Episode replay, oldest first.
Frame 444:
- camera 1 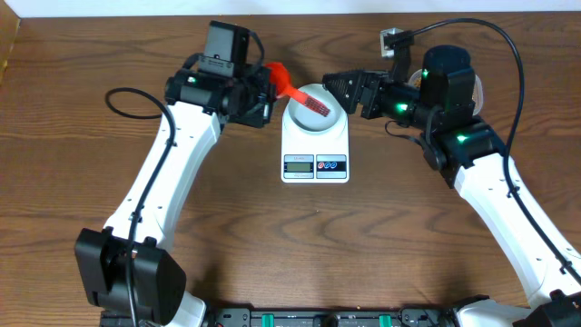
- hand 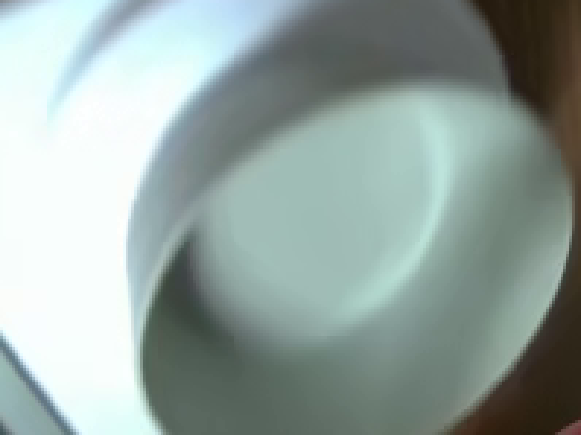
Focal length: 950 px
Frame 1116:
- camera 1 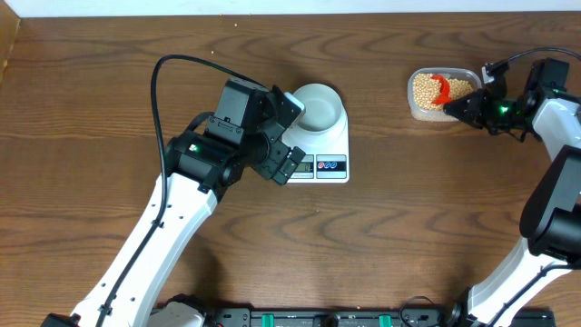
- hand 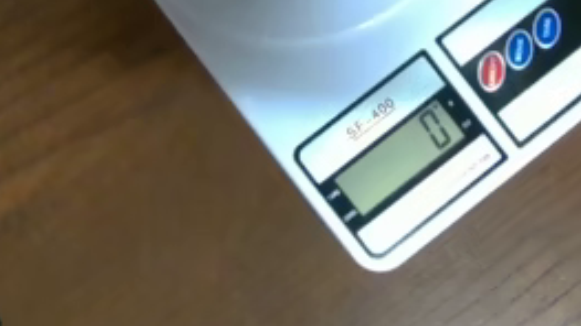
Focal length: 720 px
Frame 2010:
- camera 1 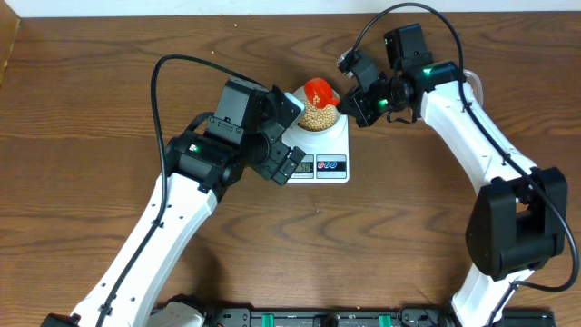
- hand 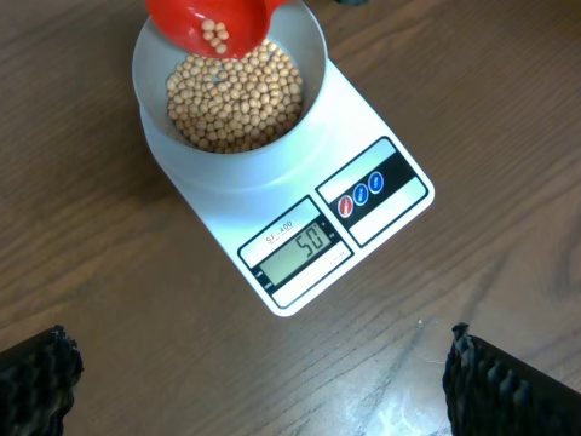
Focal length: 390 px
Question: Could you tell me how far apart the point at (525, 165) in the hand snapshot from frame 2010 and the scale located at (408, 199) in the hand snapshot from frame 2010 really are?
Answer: Approximately 10.4 centimeters.

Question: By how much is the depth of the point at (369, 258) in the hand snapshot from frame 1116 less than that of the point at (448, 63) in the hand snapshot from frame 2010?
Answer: 4.4 centimeters.

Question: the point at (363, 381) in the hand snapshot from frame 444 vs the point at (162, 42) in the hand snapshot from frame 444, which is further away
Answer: The point at (363, 381) in the hand snapshot from frame 444.

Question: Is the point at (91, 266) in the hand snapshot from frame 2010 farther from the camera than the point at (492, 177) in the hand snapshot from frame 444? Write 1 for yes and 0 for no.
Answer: 1

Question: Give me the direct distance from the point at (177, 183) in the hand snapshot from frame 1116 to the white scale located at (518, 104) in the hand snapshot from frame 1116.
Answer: Approximately 14.5 centimeters.

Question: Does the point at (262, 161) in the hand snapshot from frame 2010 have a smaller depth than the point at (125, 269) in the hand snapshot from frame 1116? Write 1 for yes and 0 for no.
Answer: 1

